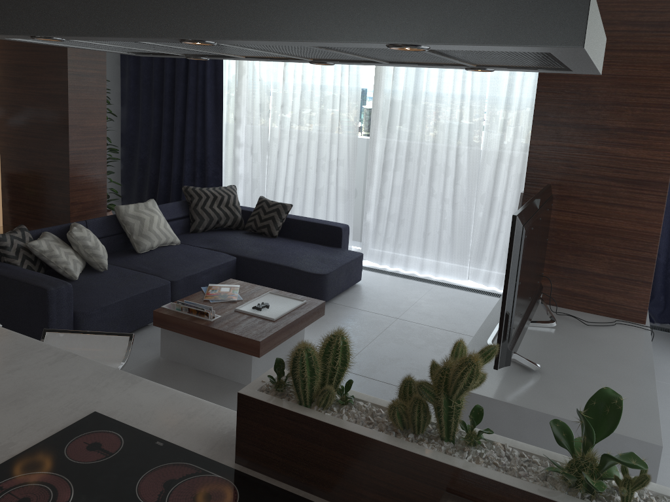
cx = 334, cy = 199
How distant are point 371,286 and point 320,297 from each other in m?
0.78

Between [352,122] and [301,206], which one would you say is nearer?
[352,122]

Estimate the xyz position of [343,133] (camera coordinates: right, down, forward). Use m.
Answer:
(0.09, -0.70, 6.12)

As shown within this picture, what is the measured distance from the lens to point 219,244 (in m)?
5.31

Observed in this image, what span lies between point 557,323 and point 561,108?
1294mm

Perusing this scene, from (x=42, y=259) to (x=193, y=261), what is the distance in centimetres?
115

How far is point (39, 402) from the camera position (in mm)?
1754

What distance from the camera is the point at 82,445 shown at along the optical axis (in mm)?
1559

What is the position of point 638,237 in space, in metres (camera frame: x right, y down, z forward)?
(1.80, 0.23, 3.43)

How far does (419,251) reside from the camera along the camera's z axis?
5.88 meters

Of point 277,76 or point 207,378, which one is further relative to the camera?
point 277,76

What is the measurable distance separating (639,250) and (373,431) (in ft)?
8.87

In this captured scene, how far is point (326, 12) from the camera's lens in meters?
0.71

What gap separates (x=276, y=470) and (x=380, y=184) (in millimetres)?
4568

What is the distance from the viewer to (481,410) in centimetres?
135

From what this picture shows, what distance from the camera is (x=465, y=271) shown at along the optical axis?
5.67 meters

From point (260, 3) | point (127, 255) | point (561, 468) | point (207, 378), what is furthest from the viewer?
point (127, 255)

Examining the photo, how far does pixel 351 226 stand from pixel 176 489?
486cm

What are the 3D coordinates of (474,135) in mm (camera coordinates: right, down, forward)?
(1321, -604, 5466)

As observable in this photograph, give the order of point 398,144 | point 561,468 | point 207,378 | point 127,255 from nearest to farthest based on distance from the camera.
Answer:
point 561,468 < point 207,378 < point 127,255 < point 398,144

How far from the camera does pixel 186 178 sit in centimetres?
702

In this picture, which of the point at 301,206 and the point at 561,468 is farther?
the point at 301,206

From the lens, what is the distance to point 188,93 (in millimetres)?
6829
